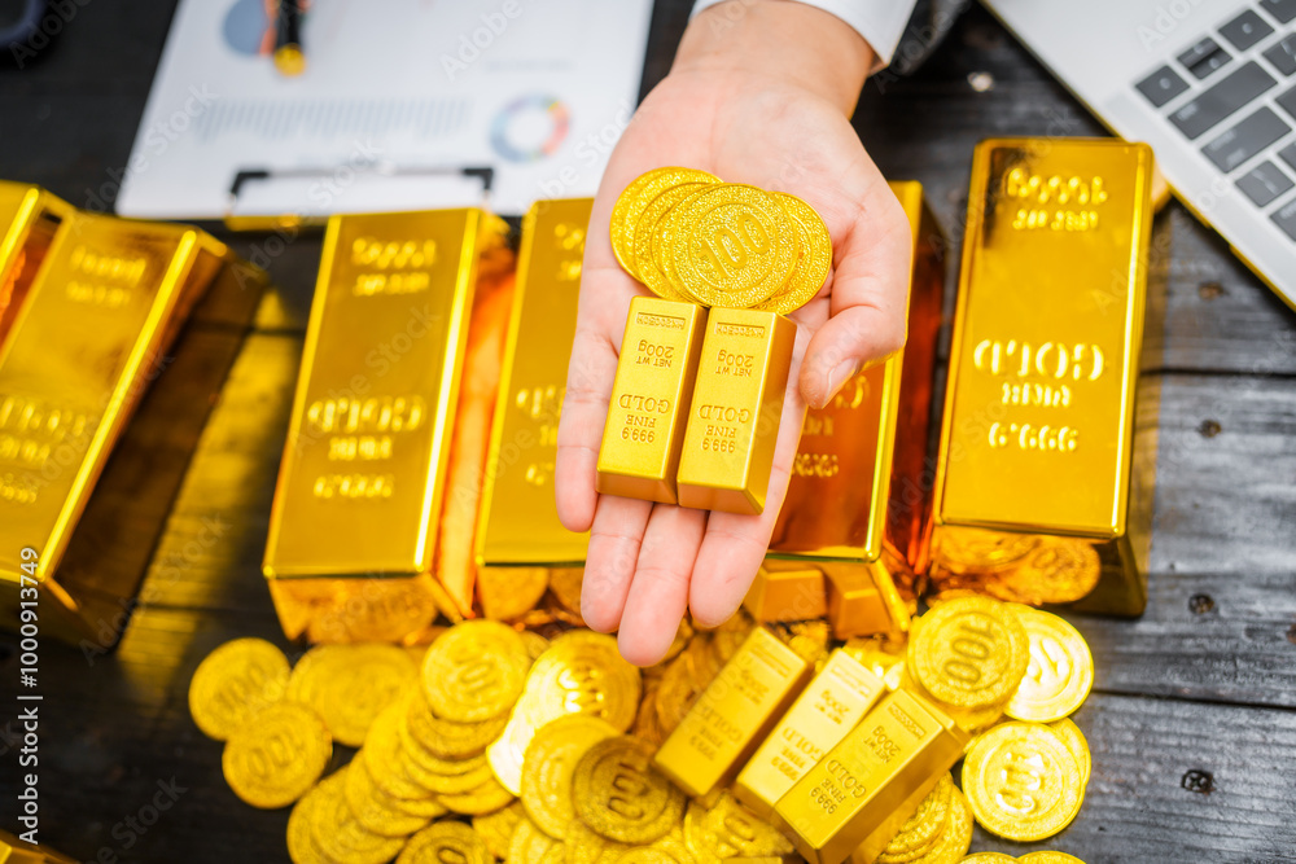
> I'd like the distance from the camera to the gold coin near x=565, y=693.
about 42.4 centimetres
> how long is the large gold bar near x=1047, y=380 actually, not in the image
about 13.5 centimetres
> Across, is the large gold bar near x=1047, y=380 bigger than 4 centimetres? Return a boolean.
true
